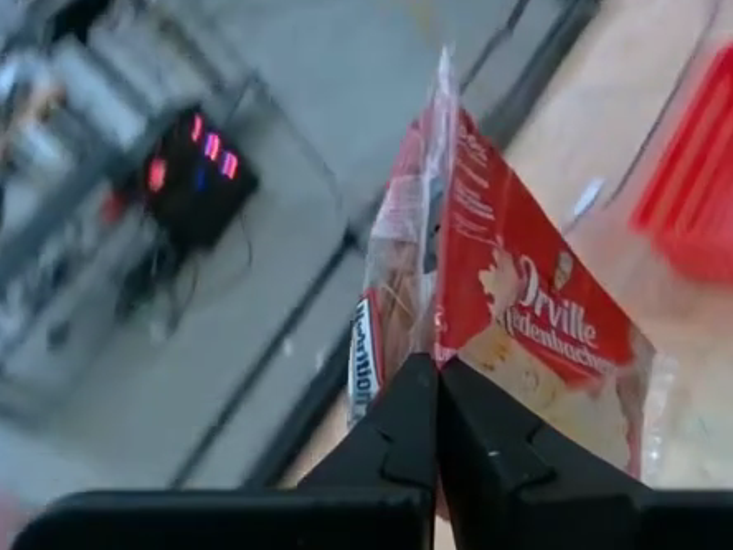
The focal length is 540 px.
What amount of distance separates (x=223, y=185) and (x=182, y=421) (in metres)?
1.098

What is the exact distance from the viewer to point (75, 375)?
238.5 cm

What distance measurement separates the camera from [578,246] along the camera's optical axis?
1.195 feet

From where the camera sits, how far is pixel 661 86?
41.1cm

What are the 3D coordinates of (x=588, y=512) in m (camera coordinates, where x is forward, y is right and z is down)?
(0.042, 0.018, 0.019)

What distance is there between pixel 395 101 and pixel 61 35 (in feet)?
5.089

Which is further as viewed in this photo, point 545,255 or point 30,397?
point 30,397

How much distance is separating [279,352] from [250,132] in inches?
63.18

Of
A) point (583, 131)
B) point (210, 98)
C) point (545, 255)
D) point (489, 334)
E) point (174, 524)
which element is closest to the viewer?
point (174, 524)

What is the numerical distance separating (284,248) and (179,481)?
0.905m

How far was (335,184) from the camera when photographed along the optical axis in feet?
7.023

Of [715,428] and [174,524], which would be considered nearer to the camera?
[174,524]

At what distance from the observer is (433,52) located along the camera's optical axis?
234.2 cm

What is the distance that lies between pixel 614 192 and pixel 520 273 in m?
0.296

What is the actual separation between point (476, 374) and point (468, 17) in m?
2.490

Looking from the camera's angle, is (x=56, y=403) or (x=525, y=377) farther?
(x=56, y=403)

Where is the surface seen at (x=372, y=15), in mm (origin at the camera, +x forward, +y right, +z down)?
(2945, 33, -1427)

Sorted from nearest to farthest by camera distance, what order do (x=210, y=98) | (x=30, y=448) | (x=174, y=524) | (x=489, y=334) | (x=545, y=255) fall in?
(x=174, y=524) < (x=489, y=334) < (x=545, y=255) < (x=30, y=448) < (x=210, y=98)

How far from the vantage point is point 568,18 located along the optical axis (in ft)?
1.652

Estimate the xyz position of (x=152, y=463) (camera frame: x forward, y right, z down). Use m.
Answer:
(1.773, -0.707, 0.623)

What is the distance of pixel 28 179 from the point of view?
2.522 m

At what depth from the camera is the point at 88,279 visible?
2.656m

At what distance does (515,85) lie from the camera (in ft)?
1.580
